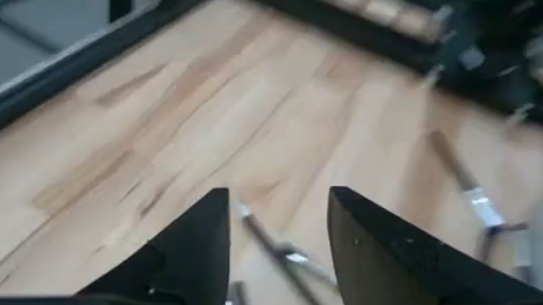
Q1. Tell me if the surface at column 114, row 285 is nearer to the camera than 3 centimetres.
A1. nope

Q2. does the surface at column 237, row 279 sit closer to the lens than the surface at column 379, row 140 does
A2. yep

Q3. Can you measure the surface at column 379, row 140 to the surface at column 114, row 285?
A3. about 42.9 centimetres

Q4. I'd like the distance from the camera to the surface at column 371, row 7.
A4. about 68.3 centimetres

